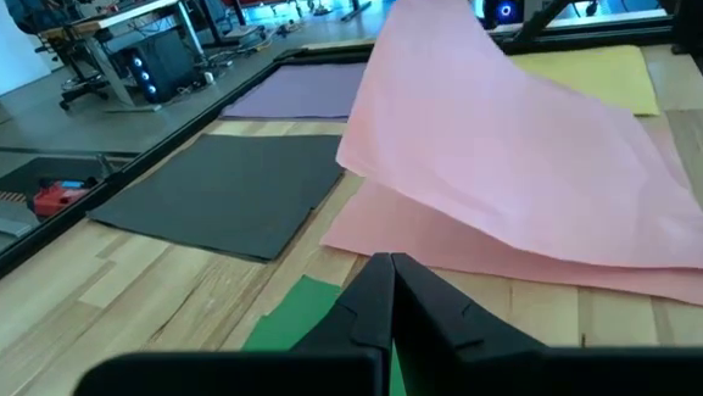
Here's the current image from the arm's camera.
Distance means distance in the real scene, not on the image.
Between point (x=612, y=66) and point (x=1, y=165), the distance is 374cm.
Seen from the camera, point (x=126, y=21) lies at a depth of 300cm.
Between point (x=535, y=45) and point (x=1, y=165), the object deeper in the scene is point (x=1, y=165).
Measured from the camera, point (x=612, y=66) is 57cm away.
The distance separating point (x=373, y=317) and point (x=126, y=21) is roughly 364cm.
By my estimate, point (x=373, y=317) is 7cm from the camera.
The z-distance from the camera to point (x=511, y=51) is 67cm.
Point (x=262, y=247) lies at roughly 40cm from the camera.
